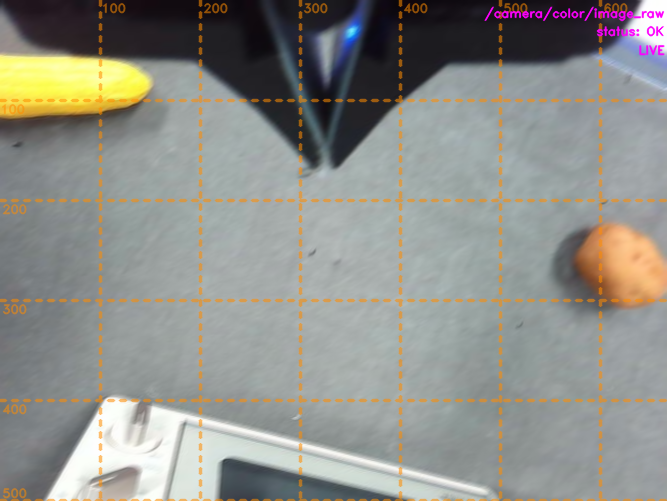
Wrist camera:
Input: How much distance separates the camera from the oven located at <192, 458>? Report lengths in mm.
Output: 356 millimetres
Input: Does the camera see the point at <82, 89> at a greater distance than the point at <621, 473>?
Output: no
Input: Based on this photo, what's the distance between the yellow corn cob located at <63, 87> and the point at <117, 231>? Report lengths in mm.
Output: 116 millimetres
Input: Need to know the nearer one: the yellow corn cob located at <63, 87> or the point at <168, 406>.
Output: the yellow corn cob located at <63, 87>
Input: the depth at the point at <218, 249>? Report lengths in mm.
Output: 415 millimetres
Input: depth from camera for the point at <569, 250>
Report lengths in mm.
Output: 468 millimetres
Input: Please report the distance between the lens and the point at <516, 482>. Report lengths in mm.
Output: 501 millimetres
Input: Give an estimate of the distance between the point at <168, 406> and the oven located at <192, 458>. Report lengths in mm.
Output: 88 millimetres
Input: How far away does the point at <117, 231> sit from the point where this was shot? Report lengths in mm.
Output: 400 millimetres
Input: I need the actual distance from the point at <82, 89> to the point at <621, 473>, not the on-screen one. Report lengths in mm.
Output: 625 millimetres
